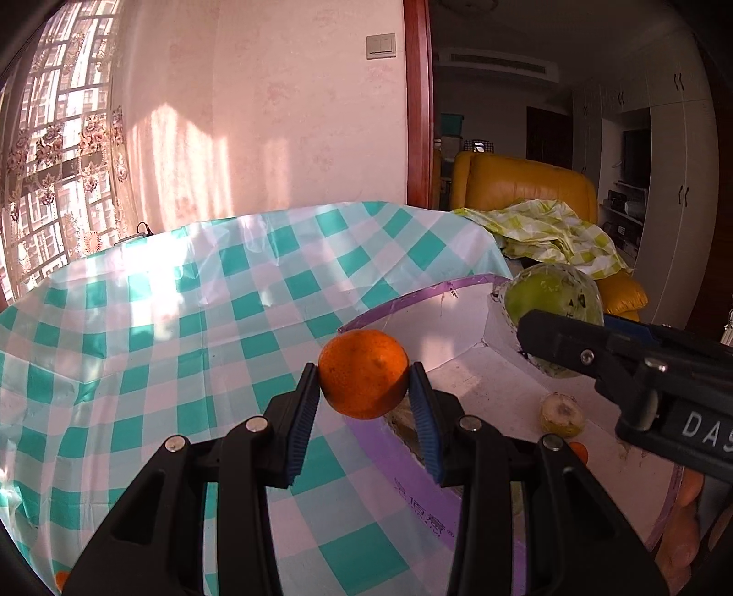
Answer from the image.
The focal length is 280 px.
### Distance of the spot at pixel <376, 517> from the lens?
I'd estimate 19.8 cm.

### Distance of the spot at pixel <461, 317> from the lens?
I'd estimate 36.6 cm.

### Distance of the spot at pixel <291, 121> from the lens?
I'd estimate 77.4 cm.

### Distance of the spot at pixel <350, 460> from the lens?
I'd estimate 25.3 cm.

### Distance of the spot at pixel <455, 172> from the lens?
I'd estimate 134.0 cm.

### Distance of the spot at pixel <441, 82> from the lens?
I'd estimate 343.5 cm.

